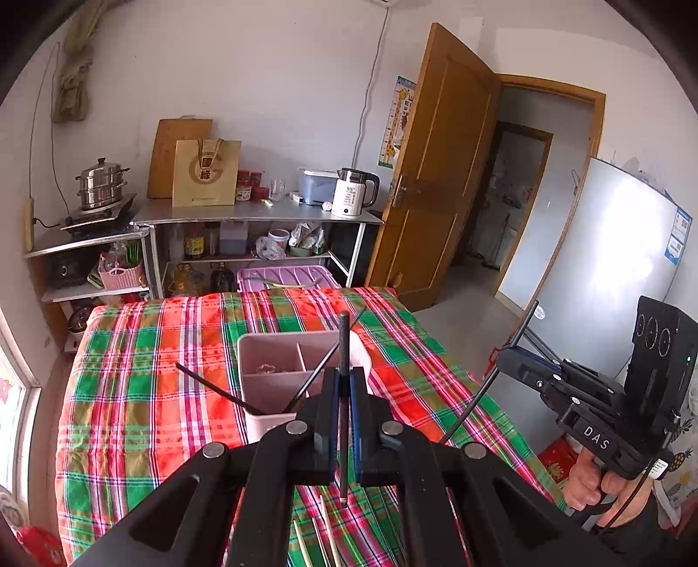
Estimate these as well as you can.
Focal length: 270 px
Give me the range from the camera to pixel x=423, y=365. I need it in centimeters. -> ~52.5 cm
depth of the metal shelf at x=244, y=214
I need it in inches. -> ~41.9 in
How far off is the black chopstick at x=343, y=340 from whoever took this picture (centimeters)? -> ~11.9 cm
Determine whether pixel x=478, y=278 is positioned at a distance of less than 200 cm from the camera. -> no
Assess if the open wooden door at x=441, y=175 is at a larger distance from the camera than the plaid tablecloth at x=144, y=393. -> yes
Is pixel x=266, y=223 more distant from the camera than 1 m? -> yes
